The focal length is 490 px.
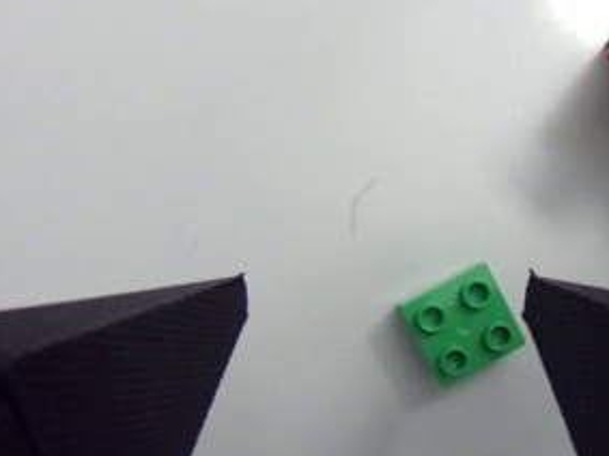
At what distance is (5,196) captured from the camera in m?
0.21

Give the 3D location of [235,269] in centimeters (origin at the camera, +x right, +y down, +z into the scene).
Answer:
(-2.6, 1.6, 18.2)

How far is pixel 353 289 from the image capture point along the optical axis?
174mm

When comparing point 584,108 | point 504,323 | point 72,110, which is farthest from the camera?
point 72,110

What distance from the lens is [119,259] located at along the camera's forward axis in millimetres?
191

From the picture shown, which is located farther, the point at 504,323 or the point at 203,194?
the point at 203,194

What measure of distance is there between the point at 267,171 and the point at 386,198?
0.149 ft

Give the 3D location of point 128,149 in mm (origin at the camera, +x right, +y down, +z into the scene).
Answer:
(-75, -31, 195)

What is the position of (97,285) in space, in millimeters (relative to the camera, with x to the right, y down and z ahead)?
(-87, 26, 192)

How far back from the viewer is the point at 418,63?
17.7cm

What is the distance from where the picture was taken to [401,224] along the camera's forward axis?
0.17 m

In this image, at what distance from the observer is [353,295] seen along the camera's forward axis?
0.17 meters

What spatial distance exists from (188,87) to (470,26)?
118 millimetres

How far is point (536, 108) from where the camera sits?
6.57 inches

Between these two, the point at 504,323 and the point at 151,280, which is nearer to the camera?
the point at 504,323

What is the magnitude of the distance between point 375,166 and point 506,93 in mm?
58

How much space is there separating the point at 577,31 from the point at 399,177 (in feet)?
0.32

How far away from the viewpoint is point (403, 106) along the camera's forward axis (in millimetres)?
176

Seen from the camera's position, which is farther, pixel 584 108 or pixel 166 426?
pixel 584 108

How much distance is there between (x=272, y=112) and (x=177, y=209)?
53 millimetres

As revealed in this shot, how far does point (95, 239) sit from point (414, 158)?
5.27 inches

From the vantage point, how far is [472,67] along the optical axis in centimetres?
17.3

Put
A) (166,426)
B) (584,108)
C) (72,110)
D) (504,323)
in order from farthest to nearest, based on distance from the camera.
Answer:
(72,110)
(584,108)
(504,323)
(166,426)
